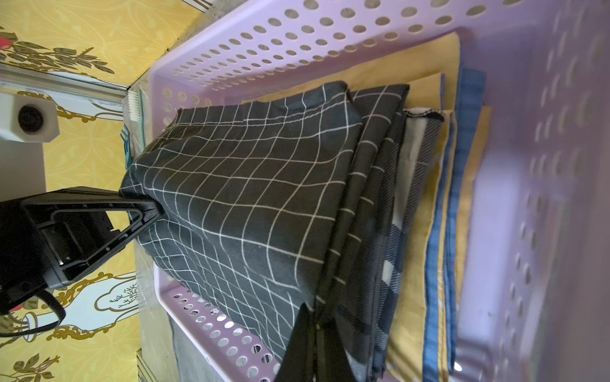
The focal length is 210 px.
* **the spot at pixel 389,343 distance from lens:** 15.1 cm
* **the spot at pixel 351,97 range from camera:** 12.9 cm
* **the spot at pixel 429,45 depth from viewpoint:** 13.2 cm
* **the spot at pixel 404,169 vs the spot at pixel 299,212 nearer camera:** the spot at pixel 299,212
